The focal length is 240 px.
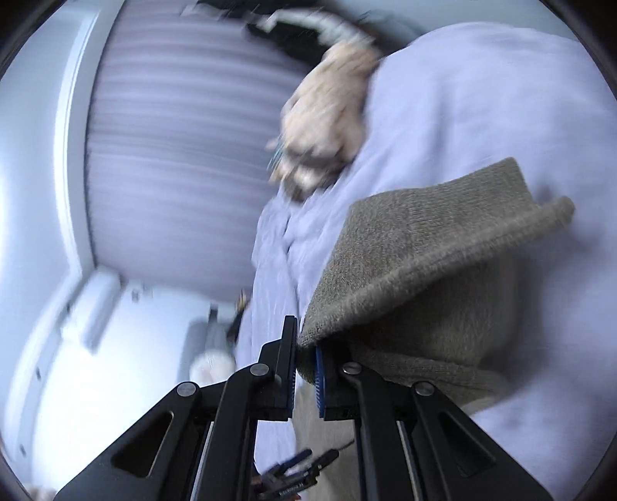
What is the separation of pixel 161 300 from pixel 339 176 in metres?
2.13

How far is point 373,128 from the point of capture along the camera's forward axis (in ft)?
1.31

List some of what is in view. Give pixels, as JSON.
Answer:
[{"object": "bedcover", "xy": [482, 100]}]

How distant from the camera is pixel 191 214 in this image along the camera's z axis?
1.65 meters

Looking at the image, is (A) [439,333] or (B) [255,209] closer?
(A) [439,333]

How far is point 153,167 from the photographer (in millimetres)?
1322

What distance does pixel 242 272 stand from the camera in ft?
7.02

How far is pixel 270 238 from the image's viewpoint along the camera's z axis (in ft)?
4.01

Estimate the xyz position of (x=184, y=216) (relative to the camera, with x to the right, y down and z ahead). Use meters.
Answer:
(-0.925, -0.371, 1.651)

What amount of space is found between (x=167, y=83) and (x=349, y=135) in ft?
4.49

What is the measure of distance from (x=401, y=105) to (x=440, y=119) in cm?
14.2

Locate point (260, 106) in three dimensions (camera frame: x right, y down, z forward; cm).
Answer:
(-26.7, -96.9, 121.7)

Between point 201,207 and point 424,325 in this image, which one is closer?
point 424,325

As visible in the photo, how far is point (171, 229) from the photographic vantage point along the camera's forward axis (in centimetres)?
170.5

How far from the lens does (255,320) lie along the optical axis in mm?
1165

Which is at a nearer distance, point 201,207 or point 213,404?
point 213,404

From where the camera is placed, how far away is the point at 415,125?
24.9 centimetres

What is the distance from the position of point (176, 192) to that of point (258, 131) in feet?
2.43
